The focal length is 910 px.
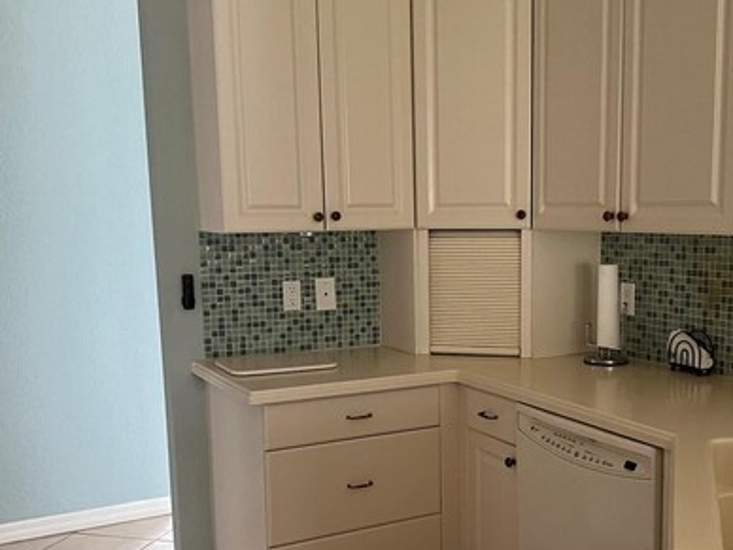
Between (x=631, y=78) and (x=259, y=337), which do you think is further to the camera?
(x=259, y=337)

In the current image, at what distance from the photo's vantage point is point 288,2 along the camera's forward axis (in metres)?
2.94

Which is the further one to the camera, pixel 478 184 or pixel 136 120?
pixel 136 120

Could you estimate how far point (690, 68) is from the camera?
2.39 meters

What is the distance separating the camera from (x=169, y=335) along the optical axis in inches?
124

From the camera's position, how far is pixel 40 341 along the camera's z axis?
13.1ft

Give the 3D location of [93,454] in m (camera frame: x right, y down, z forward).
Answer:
(-1.22, 0.81, 4.13)

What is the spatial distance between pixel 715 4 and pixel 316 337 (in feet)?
5.77

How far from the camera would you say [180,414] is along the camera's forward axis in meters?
3.20

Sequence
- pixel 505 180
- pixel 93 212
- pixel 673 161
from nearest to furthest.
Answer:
pixel 673 161
pixel 505 180
pixel 93 212

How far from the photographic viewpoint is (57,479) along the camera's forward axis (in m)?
4.05

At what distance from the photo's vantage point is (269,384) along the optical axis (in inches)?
108

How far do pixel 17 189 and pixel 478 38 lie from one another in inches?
81.1

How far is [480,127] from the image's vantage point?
10.1 feet

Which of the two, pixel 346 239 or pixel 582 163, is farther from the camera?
pixel 346 239

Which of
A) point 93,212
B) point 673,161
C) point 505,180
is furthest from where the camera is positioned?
point 93,212

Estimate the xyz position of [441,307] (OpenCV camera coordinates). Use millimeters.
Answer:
(265, 115, 3195)

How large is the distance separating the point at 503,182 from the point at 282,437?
1128mm

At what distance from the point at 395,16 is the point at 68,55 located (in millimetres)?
1625

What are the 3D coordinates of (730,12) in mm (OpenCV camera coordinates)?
(915, -659, 2269)

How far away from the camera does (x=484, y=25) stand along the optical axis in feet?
9.98

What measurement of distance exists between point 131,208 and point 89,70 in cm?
60

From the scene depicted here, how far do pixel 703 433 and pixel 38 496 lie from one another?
120 inches
